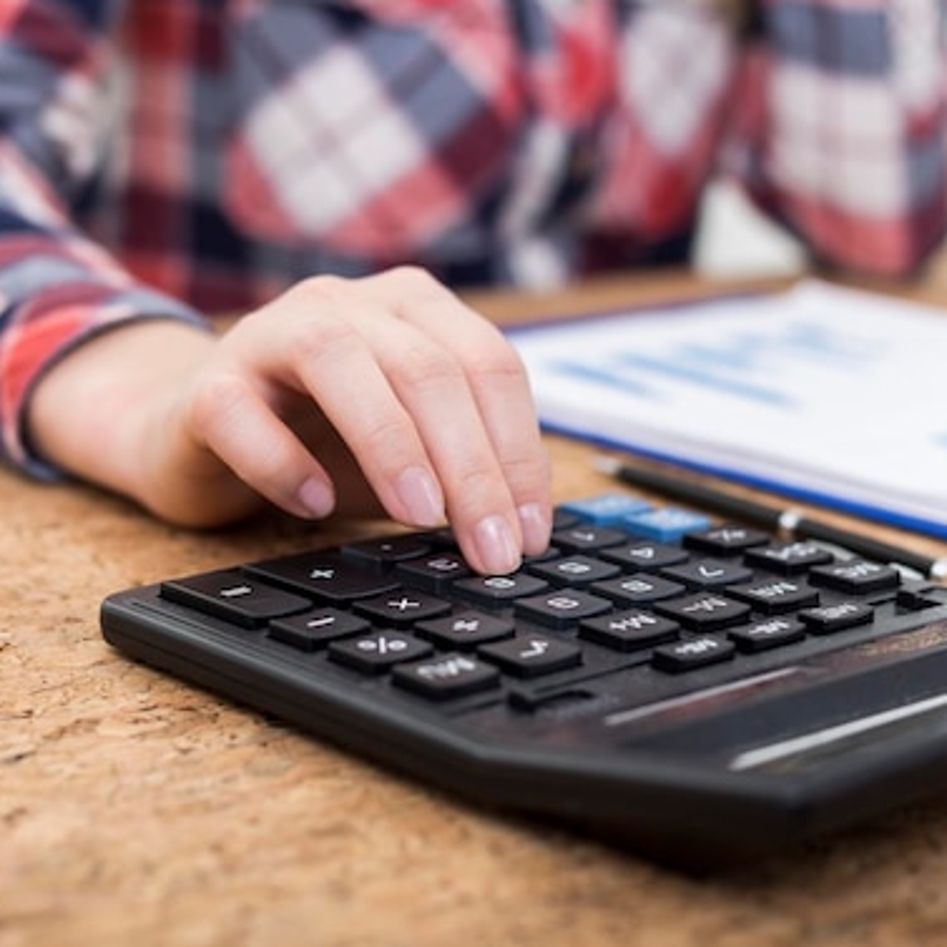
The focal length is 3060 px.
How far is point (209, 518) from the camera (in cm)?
78.1
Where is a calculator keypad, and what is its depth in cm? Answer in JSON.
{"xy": [561, 601], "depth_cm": 66.1}
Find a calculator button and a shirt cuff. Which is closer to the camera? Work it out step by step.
Calculator button: at (234, 599), depth ≈ 66.6 cm
Shirt cuff: at (38, 352), depth ≈ 87.3 cm
Depths: 66.6 < 87.3
Closer: calculator button
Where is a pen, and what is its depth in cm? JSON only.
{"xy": [779, 521], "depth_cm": 77.4}
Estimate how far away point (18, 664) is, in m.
0.674
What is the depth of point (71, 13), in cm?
107.5
